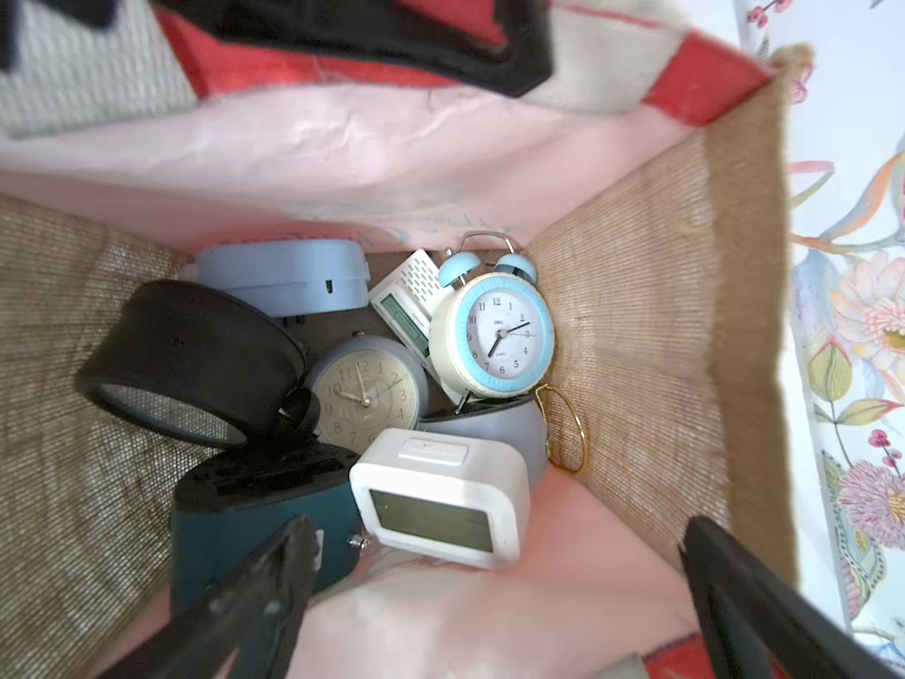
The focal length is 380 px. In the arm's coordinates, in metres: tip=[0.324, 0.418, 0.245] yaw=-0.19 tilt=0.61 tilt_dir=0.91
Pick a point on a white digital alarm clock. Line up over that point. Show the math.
White digital alarm clock: pixel (443, 499)
Spot straight below the gripper: (446, 458)
Error right in the image ≈ -0.002 m
Error up in the image ≈ -0.015 m
Image right, in the arm's axes = (cos(yaw), sin(yaw)) = (cos(-0.19), sin(-0.19)) = (0.982, -0.189)
Image up, in the arm's axes = (-sin(yaw), cos(yaw)) = (0.189, 0.982)
Move = error right × image right + error up × image up = -0.002 × (0.982, -0.189) + (-0.015) × (0.189, 0.982) = (-0.005, -0.014) m
New position = tip + move = (0.324, 0.418) + (-0.005, -0.014) = (0.319, 0.404) m
Length of the move = √((-0.005)² + (-0.014)²) = 0.015 m
Already lined up (within 0.02 m)? 0.015 < 0.02, so yes
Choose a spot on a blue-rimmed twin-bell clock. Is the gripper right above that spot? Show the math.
Blue-rimmed twin-bell clock: pixel (493, 334)
Spot straight below the gripper: (446, 458)
Error right in the image ≈ 0.045 m
Error up in the image ≈ 0.058 m
Image right, in the arm's axes = (cos(yaw), sin(yaw)) = (cos(-0.19), sin(-0.19)) = (0.982, -0.189)
Image up, in the arm's axes = (-sin(yaw), cos(yaw)) = (0.189, 0.982)
Move = error right × image right + error up × image up = 0.045 × (0.982, -0.189) + 0.058 × (0.189, 0.982) = (0.055, 0.048) m
New position = tip + move = (0.324, 0.418) + (0.055, 0.048) = (0.379, 0.466) m
Length of the move = √(0.055² + 0.048²) = 0.073 m
Lined up (within 0.02 m)? 0.073 ≥ 0.02, so no
